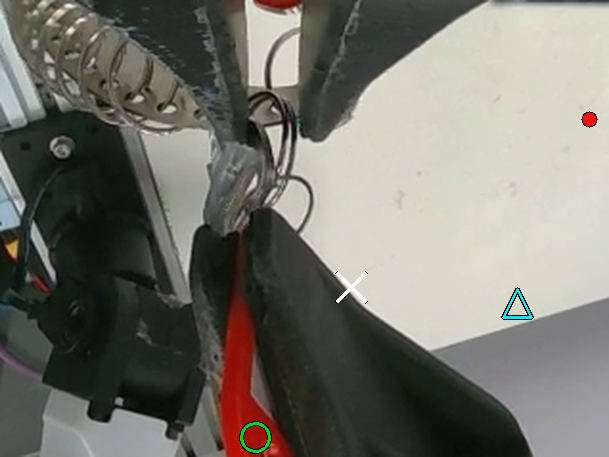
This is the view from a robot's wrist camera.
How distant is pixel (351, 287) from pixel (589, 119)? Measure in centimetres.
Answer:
Roughly 22.0 cm.
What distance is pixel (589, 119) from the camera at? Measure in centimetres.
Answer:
Its depth is about 55.8 cm.
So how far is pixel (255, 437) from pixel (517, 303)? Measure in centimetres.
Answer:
I get 62.5 cm.
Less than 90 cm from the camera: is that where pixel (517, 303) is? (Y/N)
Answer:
Y
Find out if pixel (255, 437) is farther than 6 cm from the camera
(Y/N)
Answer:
Y
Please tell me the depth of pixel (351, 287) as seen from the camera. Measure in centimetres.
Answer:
About 60.9 cm from the camera.
